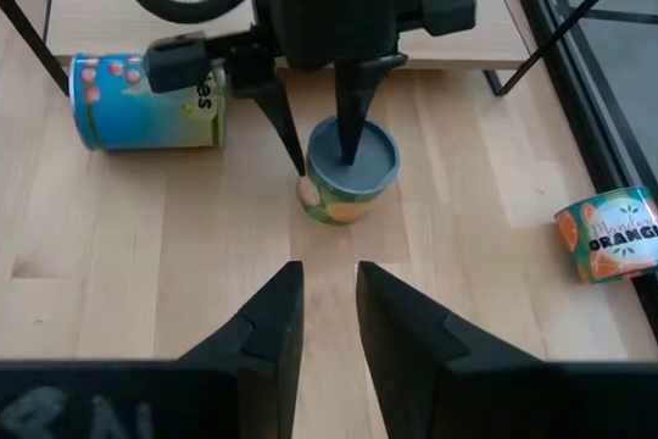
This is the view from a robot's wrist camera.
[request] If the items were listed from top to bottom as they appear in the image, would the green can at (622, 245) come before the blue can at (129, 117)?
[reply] No
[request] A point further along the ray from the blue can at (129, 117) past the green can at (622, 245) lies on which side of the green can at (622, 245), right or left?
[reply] Right
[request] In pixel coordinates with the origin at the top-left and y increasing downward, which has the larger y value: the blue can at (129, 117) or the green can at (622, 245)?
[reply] The green can
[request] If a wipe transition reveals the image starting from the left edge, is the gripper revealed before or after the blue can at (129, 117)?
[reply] After
